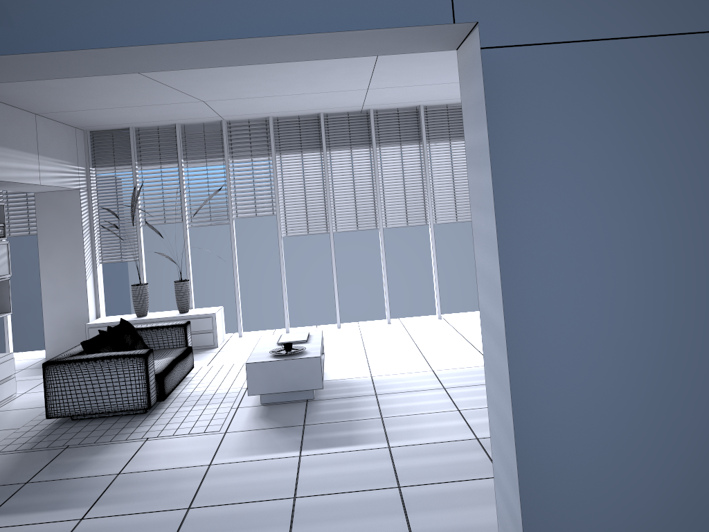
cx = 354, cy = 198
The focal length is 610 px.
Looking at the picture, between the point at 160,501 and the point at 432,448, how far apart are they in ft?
5.66

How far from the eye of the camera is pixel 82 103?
22.2 ft

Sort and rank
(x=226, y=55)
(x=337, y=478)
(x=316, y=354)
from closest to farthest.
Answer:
(x=226, y=55), (x=337, y=478), (x=316, y=354)

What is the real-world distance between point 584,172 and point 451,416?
2795mm

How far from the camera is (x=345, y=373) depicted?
242 inches

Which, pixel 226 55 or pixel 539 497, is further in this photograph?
pixel 539 497

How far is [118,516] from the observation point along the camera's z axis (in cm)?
345

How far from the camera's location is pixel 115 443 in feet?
15.2

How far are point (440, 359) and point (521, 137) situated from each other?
171 inches

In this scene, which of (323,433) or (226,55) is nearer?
(226,55)

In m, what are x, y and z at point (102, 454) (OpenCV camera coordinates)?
(-1.84, 1.86, 4.45)

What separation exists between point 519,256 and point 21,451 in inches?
166

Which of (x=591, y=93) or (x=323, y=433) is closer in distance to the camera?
(x=591, y=93)

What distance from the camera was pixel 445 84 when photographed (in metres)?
7.40

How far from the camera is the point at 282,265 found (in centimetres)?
856

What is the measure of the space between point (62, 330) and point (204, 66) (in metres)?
7.04

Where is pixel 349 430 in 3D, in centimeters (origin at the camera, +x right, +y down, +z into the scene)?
(-4, 172, 451)

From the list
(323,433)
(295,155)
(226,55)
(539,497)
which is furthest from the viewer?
(295,155)

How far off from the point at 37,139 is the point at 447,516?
6.22 metres

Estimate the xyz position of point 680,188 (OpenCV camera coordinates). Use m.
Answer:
(1.33, -0.04, 2.48)

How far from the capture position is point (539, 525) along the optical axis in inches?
95.5

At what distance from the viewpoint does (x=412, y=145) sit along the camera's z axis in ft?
29.0

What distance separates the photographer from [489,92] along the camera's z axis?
8.09 feet
